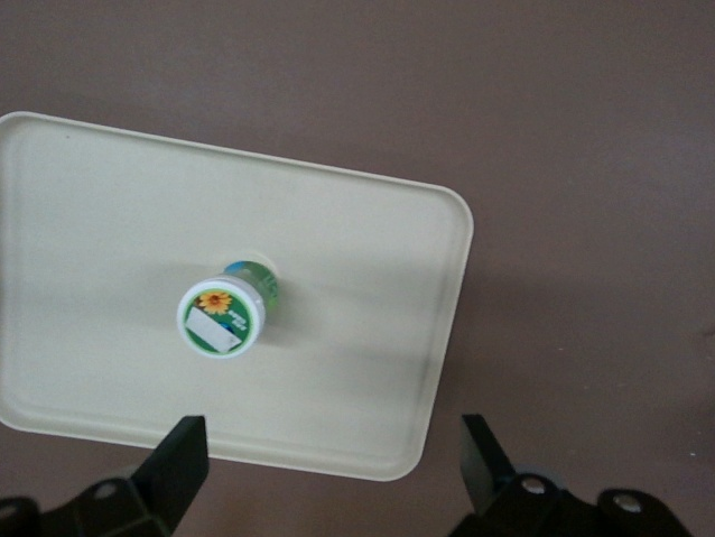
Input: Do you have the tray in sight?
Output: yes
Input: What distance separates pixel column 554, row 416 from the camera? [centimetres] Leave out the unit.
Output: 40
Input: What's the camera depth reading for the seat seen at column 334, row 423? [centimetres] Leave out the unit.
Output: not in frame
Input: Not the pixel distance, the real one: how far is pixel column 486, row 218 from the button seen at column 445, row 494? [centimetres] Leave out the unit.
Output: not in this picture
